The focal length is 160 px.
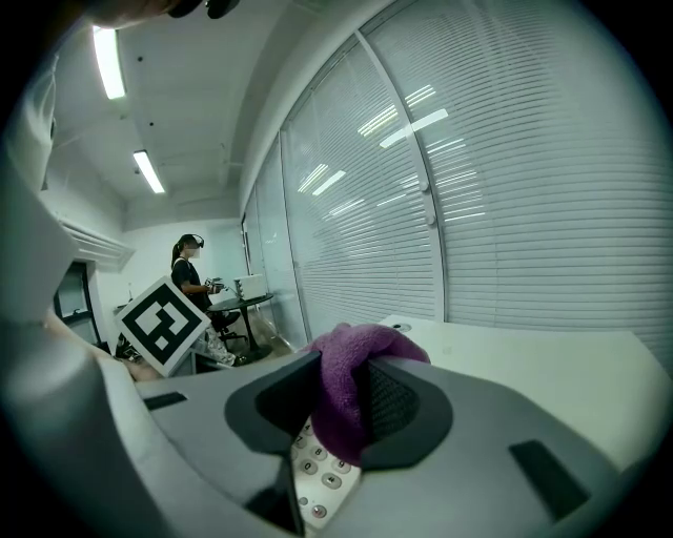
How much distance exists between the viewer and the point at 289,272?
141.5cm

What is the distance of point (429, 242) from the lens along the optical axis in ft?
1.523

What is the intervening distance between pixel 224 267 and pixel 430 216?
414.1 centimetres

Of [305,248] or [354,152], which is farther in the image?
[305,248]

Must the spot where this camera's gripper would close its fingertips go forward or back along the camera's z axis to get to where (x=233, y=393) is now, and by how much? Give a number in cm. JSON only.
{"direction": "back", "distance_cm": 5.7}

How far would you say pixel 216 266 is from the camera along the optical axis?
125.64 inches

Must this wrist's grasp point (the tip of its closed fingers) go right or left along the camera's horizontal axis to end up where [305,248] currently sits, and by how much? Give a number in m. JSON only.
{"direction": "left", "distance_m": 0.225}

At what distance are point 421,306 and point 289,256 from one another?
112.7cm

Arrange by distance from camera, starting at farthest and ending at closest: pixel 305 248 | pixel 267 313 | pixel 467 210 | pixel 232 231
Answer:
pixel 232 231, pixel 267 313, pixel 305 248, pixel 467 210

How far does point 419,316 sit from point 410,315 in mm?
34

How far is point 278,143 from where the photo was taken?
50.31 inches

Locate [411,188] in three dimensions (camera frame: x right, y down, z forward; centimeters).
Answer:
(25.0, -28.1, 47.5)

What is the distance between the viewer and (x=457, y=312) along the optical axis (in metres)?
0.422

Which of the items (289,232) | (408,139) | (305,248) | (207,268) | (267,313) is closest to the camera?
(408,139)

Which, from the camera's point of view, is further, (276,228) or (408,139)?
(276,228)

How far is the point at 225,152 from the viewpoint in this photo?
2.195 meters

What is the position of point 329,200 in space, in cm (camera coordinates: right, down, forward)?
(-4.4, -39.0, 82.5)

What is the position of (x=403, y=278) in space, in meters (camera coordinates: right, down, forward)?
(0.242, 0.028, 0.562)

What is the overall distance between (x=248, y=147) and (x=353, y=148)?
9.593ft

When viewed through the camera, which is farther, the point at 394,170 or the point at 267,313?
the point at 267,313

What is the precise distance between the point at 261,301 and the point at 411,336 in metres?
1.661

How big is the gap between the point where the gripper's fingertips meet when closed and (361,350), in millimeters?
30

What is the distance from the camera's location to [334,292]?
926mm

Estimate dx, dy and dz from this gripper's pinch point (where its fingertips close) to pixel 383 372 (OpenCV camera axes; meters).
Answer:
(0.030, -0.002, -0.036)

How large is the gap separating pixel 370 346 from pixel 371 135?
2.540 ft

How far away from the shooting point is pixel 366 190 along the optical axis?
625mm

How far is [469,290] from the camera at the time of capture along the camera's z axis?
0.390 meters
